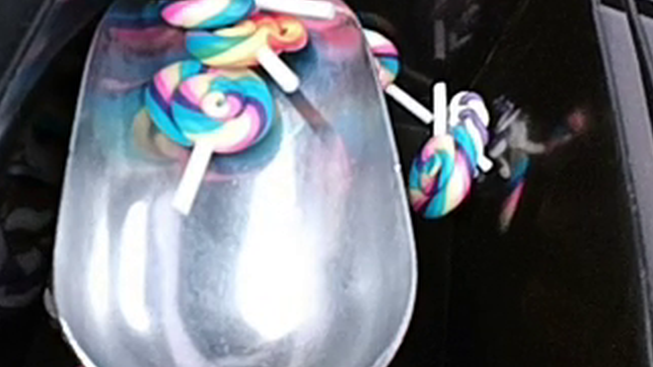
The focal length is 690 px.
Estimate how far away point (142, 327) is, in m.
0.103
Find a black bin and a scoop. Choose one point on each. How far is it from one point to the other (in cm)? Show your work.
Black bin: at (550, 365), depth: about 11.0 cm
Scoop: at (236, 319), depth: about 10.9 cm
Offset across the image: about 5.9 cm
Depth offset = 11.0 - 10.9 = 0.1 cm
Straight-line distance = sqrt(offset across the image^2 + depth offset^2) = sqrt(5.9^2 + 0.1^2) = 5.9 cm
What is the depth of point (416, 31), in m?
0.187
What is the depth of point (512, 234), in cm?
14.6
